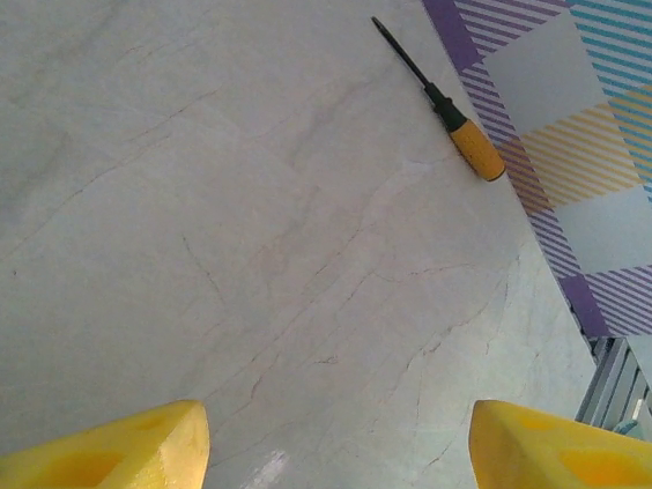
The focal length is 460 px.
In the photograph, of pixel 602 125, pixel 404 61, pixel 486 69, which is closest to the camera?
pixel 404 61

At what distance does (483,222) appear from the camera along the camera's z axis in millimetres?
383

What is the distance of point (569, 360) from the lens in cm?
42.7

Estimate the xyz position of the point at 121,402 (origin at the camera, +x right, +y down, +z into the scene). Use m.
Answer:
(-0.089, 0.070, 0.198)

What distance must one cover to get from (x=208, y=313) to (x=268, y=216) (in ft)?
0.214

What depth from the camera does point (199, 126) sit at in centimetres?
24.5

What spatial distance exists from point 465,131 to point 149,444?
346 millimetres

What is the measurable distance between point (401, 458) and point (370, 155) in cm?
20.1

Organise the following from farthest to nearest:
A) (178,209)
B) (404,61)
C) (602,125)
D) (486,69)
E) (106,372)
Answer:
1. (486,69)
2. (602,125)
3. (404,61)
4. (178,209)
5. (106,372)

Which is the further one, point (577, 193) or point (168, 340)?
point (577, 193)

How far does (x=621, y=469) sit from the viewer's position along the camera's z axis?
0.066 meters

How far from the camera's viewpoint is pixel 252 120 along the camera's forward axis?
0.265 metres

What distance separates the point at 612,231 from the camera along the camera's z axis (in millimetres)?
458

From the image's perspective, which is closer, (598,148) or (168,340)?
(168,340)

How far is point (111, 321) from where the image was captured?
0.202m

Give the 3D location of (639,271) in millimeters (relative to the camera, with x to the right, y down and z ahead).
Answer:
(327, 28, 461)

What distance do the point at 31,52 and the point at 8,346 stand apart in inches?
5.02

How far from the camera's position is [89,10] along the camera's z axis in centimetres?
22.1

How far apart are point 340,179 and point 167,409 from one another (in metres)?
0.228

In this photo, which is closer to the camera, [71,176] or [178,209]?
[71,176]

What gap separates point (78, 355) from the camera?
19.2 cm

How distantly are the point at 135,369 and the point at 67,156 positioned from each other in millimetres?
100

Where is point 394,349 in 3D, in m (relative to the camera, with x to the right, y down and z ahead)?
(0.045, 0.069, 0.298)
